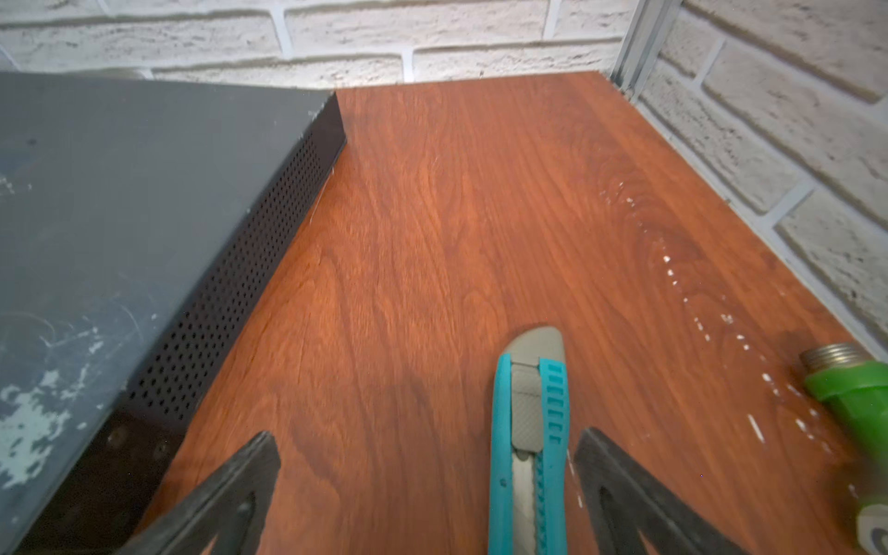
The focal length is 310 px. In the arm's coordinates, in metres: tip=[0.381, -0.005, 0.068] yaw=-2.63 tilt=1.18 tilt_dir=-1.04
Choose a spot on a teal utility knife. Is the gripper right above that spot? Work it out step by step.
Teal utility knife: pixel (529, 432)
Spot straight below the gripper: (440, 485)
Gap right in the picture ≈ 0.040 m
Gap up in the picture ≈ 0.018 m
Picture right, in the arm's axes = (cos(yaw), sin(yaw)) = (cos(-2.63), sin(-2.63)) = (-0.872, -0.490)
Picture up, in the arm's axes = (-sin(yaw), cos(yaw)) = (0.490, -0.872)
Move = gap right · picture right + gap up · picture up = 0.040 · (-0.872, -0.490) + 0.018 · (0.490, -0.872) = (-0.026, -0.035) m
Target = tip + move = (0.381, -0.005) + (-0.026, -0.035) = (0.355, -0.040) m
Length of the move = √((-0.026)² + (-0.035)²) = 0.044 m
Lined up (within 0.02 m)? 0.044 ≥ 0.02, so no
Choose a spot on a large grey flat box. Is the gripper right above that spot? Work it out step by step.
Large grey flat box: pixel (119, 216)
Spot straight below the gripper: (440, 485)
Gap right in the picture ≈ -0.178 m
Gap up in the picture ≈ 0.112 m
Picture right, in the arm's axes = (cos(yaw), sin(yaw)) = (cos(-2.63), sin(-2.63)) = (-0.872, -0.490)
Picture up, in the arm's axes = (-sin(yaw), cos(yaw)) = (0.490, -0.872)
Move = gap right · picture right + gap up · picture up = -0.178 · (-0.872, -0.490) + 0.112 · (0.490, -0.872) = (0.210, -0.010) m
Target = tip + move = (0.381, -0.005) + (0.210, -0.010) = (0.591, -0.015) m
Length of the move = √(0.210² + (-0.010)²) = 0.210 m
Lined up (within 0.02 m)? 0.210 ≥ 0.02, so no
